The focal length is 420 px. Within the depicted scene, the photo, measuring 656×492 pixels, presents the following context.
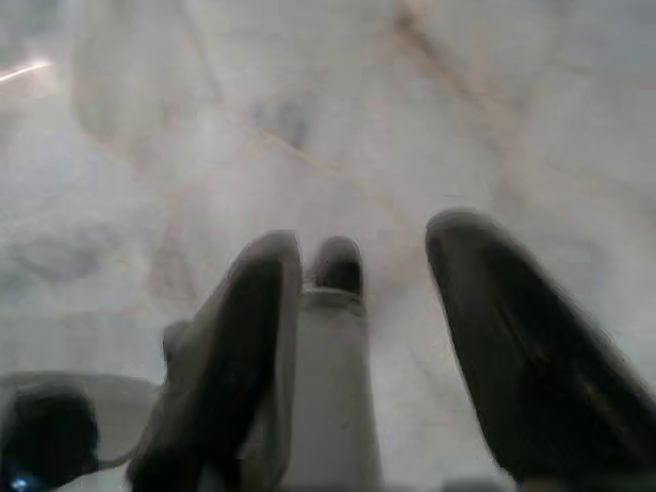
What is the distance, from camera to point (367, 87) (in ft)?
2.083

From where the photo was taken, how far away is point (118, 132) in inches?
27.57

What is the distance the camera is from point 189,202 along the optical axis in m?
0.676

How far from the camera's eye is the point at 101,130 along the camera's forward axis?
0.707 metres

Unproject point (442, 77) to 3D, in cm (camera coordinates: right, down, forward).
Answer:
(17.6, -24.2, 62.2)

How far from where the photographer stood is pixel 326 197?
0.646 metres

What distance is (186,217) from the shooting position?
0.677m

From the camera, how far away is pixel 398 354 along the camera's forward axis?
62.7 cm

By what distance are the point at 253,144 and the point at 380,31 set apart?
26.0cm

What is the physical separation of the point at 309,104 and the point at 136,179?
12.33 inches

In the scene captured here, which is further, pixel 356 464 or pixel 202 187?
pixel 202 187

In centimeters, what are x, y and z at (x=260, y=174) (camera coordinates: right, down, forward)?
(-10.2, -10.2, 65.9)

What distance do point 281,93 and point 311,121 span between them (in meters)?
0.066

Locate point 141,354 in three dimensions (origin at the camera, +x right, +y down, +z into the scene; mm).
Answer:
(-307, 193, 694)

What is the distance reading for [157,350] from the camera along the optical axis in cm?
68.9

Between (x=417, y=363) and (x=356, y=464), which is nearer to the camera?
(x=356, y=464)

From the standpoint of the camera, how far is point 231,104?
66.6cm

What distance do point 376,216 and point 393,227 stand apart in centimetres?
2.9

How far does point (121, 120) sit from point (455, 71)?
0.547 m

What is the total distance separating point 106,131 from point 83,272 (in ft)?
0.798

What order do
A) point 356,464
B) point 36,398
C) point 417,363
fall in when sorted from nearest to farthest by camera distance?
point 356,464, point 36,398, point 417,363

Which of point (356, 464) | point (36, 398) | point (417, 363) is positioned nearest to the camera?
point (356, 464)

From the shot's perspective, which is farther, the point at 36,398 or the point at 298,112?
the point at 298,112
